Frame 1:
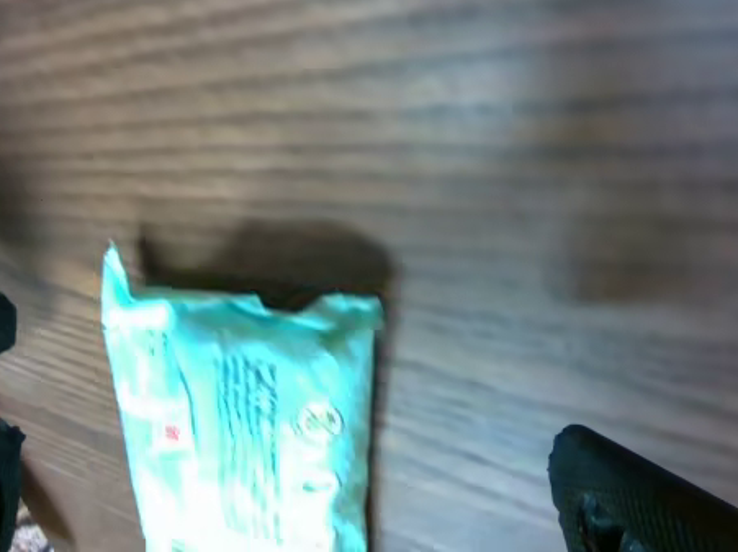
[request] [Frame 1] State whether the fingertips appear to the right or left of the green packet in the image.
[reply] Right
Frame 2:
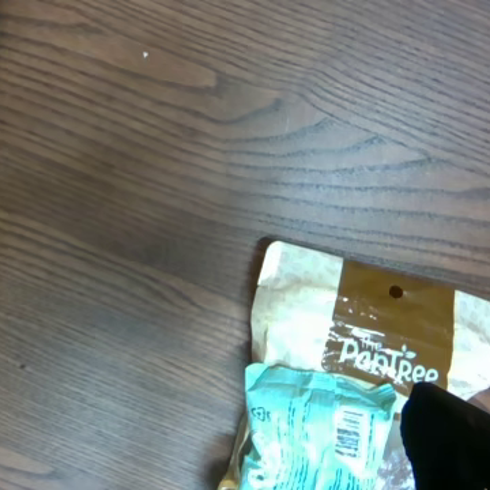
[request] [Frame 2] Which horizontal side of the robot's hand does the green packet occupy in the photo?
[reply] Right
